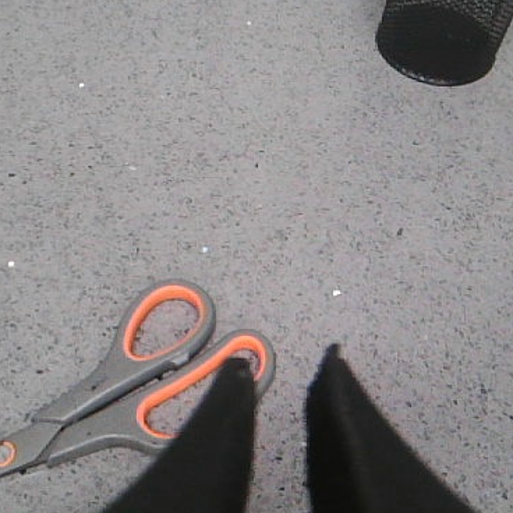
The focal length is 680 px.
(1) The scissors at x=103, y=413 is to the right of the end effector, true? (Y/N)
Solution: N.
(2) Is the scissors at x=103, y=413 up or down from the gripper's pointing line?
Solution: Down.
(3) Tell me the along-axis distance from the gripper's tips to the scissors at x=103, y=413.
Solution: Around 5.9 inches.
